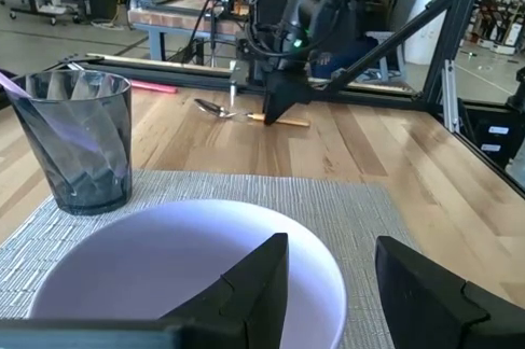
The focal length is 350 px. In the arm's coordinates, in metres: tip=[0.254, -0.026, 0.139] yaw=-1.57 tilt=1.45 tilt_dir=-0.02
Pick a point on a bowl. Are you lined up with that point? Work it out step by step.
Bowl: pixel (157, 255)
Where the gripper would land if lowered vertically: below the image
Offset right in the image ≈ -0.100 m
Offset up in the image ≈ 0.098 m
Image right, in the arm's axes = (cos(yaw), sin(yaw)) = (cos(-1.57), sin(-1.57)) = (0.001, -1.000)
Image up, in the arm's axes = (-sin(yaw), cos(yaw)) = (1.000, 0.001)
Move = offset right * image right + offset up * image up = -0.100 * (0.001, -1.000) + 0.098 * (1.000, 0.001) = (0.098, 0.100) m
Target = tip + move = (0.254, -0.026) + (0.098, 0.100) = (0.352, 0.074) m
Distance to move = sqrt(0.098^2 + 0.100^2) = 0.140 m
Lined up (within 0.02 m)? 0.140 >= 0.02, so no
